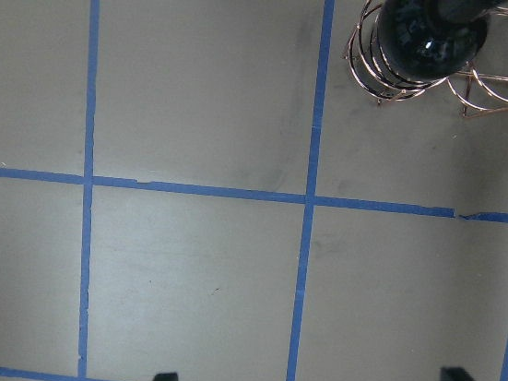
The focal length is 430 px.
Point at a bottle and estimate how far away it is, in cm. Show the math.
Pixel: (427, 37)
Edge pixels: (377, 41), (484, 41)
Span in the image = 484 - 377 = 107 px
Physical span ≈ 6.8 cm
Distance from the camera = focal length · physical span / span in the image = 430 · 6.8 / 107 = 27.3 cm
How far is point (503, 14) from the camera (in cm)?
41.4
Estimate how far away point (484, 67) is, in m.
0.428
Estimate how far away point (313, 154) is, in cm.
45.2
